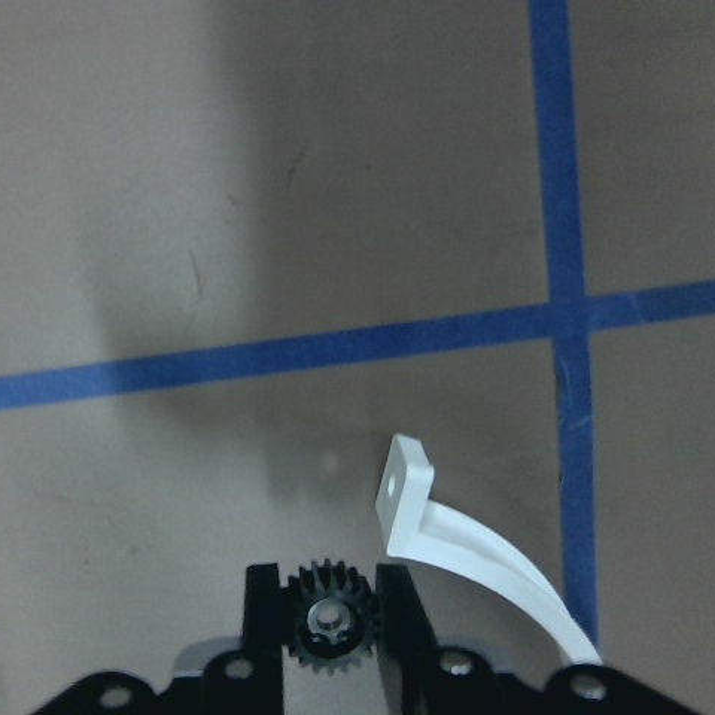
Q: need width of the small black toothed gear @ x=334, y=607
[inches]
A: 0.7in
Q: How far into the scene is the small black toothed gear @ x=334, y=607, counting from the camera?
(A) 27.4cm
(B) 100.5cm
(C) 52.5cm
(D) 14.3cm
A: D
